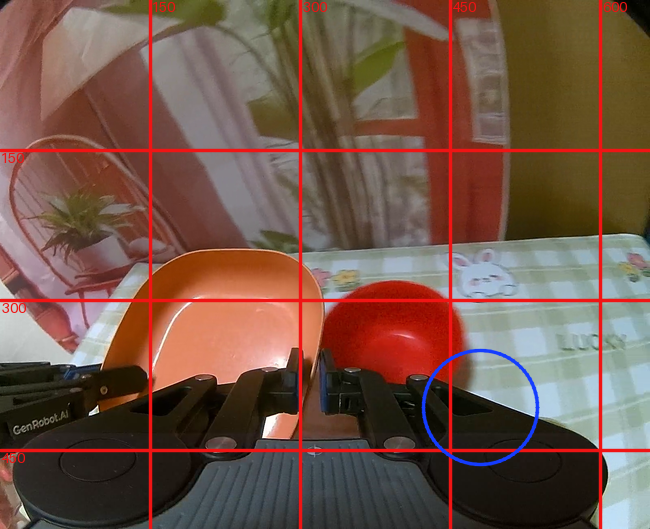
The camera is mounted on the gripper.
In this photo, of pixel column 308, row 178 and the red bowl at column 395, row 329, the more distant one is pixel column 308, row 178.
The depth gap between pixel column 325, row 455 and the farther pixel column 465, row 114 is twenty-two centimetres.
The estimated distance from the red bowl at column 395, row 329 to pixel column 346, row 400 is twenty centimetres.
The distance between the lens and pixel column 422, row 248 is thirty-eight centimetres.
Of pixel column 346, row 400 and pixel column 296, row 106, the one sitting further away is pixel column 296, row 106.
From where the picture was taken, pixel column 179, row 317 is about twenty centimetres away.
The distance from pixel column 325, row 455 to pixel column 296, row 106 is thirty-five centimetres.
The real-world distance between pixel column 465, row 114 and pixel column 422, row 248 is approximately eighteen centimetres.
